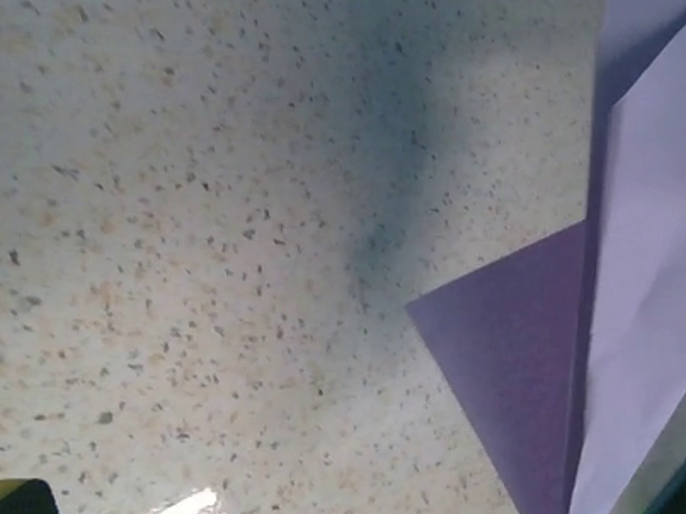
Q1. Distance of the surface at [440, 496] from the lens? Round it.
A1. Looks like 11 inches.

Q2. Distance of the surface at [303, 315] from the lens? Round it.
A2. Looks like 9 inches.

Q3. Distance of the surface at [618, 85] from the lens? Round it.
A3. Looks like 6 inches.

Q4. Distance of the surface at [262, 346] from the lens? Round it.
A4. Looks like 9 inches.

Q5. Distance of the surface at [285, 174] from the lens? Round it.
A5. Looks like 9 inches.

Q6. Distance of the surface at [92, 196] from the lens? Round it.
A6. Looks like 7 inches.

